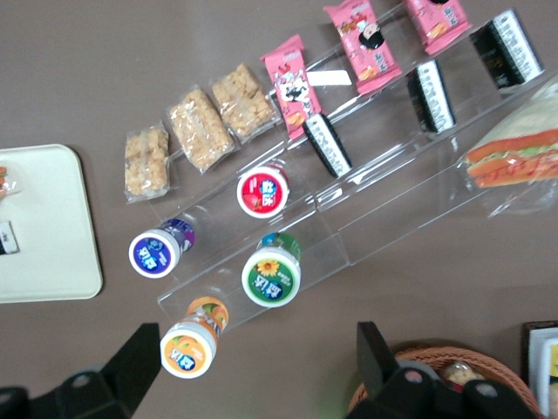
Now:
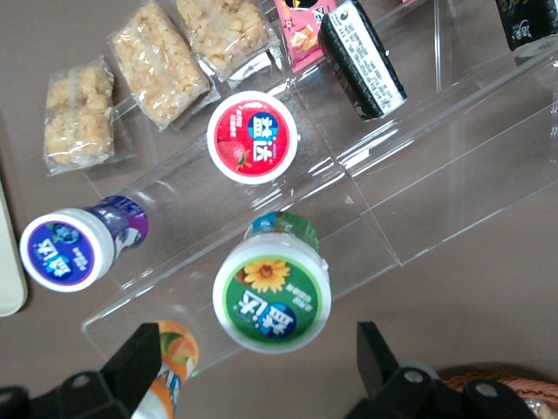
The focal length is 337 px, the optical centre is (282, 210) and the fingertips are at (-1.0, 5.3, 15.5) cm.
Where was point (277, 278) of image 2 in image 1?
[273, 269]
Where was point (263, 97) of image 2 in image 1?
[268, 171]
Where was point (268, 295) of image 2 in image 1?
[269, 277]
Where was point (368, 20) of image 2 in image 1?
[329, 123]
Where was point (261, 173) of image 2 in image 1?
[266, 212]
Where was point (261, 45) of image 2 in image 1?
[268, 120]
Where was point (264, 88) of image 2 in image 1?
[270, 147]
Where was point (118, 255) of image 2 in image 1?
[180, 256]
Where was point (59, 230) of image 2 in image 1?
[152, 242]
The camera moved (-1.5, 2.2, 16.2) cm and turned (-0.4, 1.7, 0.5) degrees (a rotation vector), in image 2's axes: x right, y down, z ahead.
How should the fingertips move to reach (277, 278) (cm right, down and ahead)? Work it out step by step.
In image 1: (273, 269)
Lens distortion: small, but there's too little parallax to triangulate reliably
Depth by eye ≈ 15.2 cm
Right of the camera = (x - centre x) * depth / focal length = (277 - 282) * 15.2 / 337 = -0.2 cm
Down from the camera = (y - centre y) * depth / focal length = (278 - 210) * 15.2 / 337 = 3.1 cm
Offset = (right, down, depth) - fingertips = (-0.2, 3.1, 15.2) - (-1.0, 5.3, 15.5) = (0.8, -2.2, -0.3) cm
Is that point where the fingertips would close? no
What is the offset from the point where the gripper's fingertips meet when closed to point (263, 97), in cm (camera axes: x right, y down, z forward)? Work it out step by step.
In image 1: (268, 171)
Lens distortion: small
With the camera's turn undone = (268, 171) rotated by (0.4, -1.7, -0.5) degrees = (258, 169)
Disparity in y = 169 - 97 = 72 px
Pixels from centre = 169 - 210 = -41 px
Depth = (focal length * move down - pixels from centre * move ahead) / disparity = (337 * 2.2 - (-41) * 16.2) / 72 = (741.4 - (-664.2)) / 72 = 1405.6 / 72 = 19.5 cm
Right of the camera = (x - centre x) * depth / focal length = (263 - 282) * 19.5 / 337 = -1.1 cm
Down from the camera = (y - centre y) * depth / focal length = (97 - 210) * 19.5 / 337 = -6.5 cm
Offset = (right, down, depth) - fingertips = (-1.1, -6.5, 19.5) - (-1.0, 5.3, 15.5) = (-0.1, -11.8, 4.0) cm
Is that point where the fingertips would close? no
